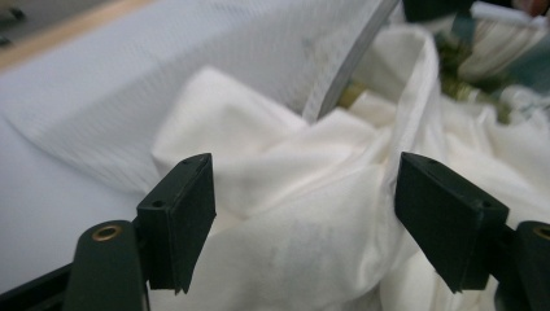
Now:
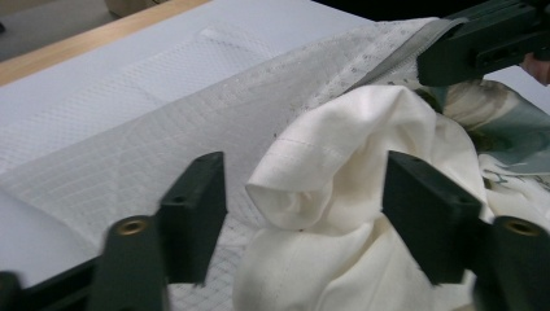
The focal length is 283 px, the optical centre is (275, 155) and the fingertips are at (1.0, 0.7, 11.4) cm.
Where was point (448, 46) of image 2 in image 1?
out of view
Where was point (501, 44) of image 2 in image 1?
out of view
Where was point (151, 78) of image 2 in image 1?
[160, 44]
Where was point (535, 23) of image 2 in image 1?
out of view
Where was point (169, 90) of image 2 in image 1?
[177, 53]
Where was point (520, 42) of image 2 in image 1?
out of view
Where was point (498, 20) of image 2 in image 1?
out of view
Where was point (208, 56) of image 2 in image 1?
[214, 21]
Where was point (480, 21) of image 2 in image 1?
out of view
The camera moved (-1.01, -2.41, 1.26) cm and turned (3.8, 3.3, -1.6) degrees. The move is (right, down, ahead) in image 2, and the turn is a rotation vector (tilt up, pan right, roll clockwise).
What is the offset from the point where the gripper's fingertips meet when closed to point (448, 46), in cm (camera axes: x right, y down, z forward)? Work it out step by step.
Same point in image 1: out of view, so can't triangulate
Estimated depth ≈ 13.6 cm
Right of the camera ≈ 8.4 cm
Down from the camera ≈ -5.4 cm
Offset = (right, down, depth) - fingertips = (8.4, -5.4, 13.6) - (1.0, 0.7, 11.4) = (7.4, -6.1, 2.2) cm
Would closing now pinch that exact spot? no
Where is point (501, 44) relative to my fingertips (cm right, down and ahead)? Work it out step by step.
Same point in image 1: out of view, so can't triangulate
Estimated depth ≈ 13.5 cm
Right of the camera ≈ 10.9 cm
Down from the camera ≈ -5.4 cm
Offset = (right, down, depth) - fingertips = (10.9, -5.4, 13.5) - (1.0, 0.7, 11.4) = (9.9, -6.1, 2.1) cm
Would closing now pinch that exact spot? no
